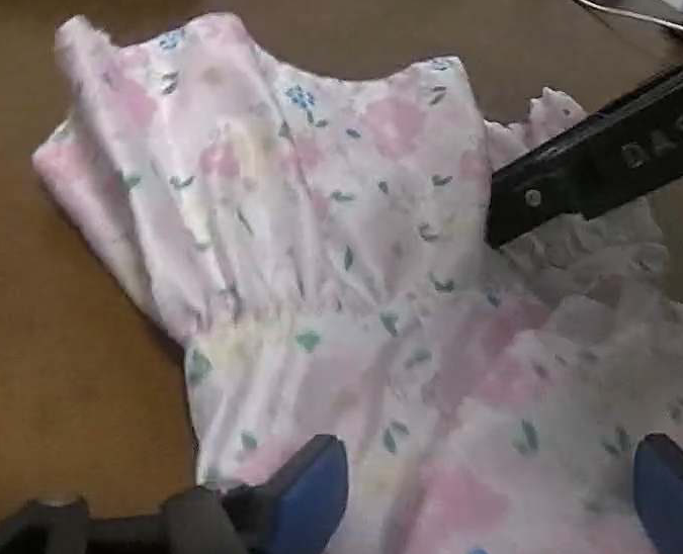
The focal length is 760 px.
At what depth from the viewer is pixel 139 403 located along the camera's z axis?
181 millimetres

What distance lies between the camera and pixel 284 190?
0.623ft

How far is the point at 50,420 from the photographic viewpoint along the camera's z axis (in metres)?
0.172

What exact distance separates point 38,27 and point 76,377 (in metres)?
0.251

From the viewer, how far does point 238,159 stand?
0.194 metres

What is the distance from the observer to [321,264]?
0.594ft

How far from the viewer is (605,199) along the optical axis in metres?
0.181

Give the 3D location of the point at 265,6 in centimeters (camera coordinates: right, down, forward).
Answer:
(-5.0, -16.0, 42.3)

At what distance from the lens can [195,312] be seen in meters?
0.173

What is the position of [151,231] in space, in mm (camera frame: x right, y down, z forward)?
(-48, -11, 180)

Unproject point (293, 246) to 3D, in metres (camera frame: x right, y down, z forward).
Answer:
(-0.012, -0.007, 0.182)

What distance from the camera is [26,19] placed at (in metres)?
0.366

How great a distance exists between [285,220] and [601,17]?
18.28 inches

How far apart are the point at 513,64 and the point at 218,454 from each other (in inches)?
13.03

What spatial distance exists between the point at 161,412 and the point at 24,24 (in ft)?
0.903

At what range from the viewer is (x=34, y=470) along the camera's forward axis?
16.0 cm

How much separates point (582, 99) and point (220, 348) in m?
0.301
